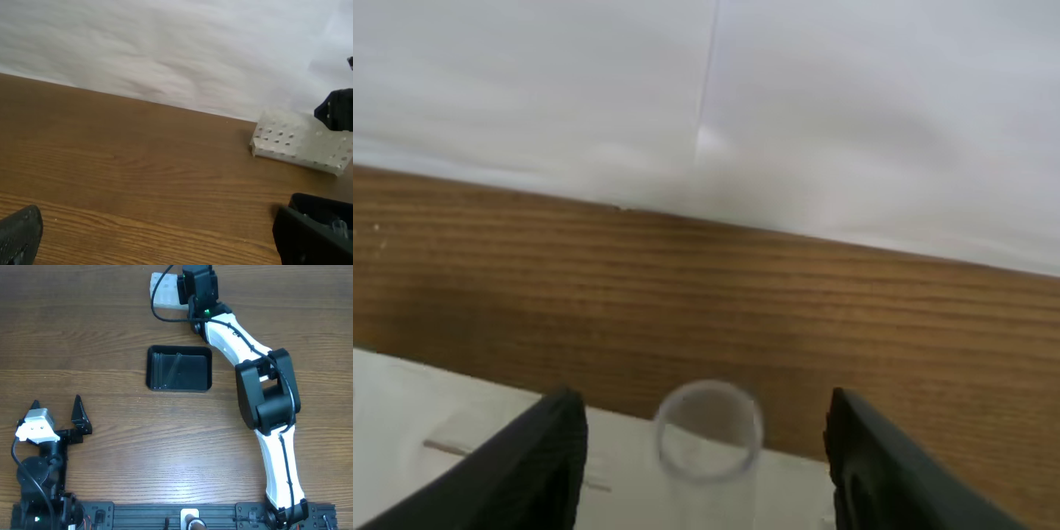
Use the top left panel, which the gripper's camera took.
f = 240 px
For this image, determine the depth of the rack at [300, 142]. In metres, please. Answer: roughly 0.478 m
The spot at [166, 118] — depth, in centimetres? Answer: roughly 57.4 cm
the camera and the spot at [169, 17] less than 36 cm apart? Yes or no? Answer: no
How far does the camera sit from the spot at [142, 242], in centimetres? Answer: roughly 27.9 cm
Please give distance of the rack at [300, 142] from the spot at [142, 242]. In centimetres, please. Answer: roughly 36.0 cm
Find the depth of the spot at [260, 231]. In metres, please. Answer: roughly 0.335 m
